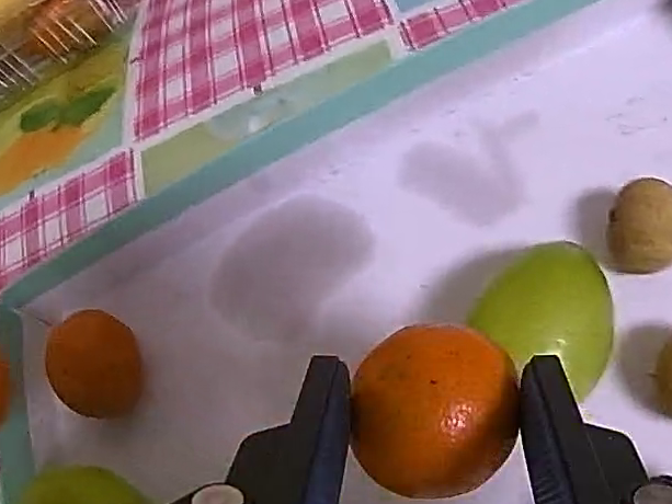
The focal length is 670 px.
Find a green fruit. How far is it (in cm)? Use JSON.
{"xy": [549, 302], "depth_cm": 16.1}
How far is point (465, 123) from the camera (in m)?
0.238
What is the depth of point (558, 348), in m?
0.158
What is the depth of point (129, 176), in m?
0.267
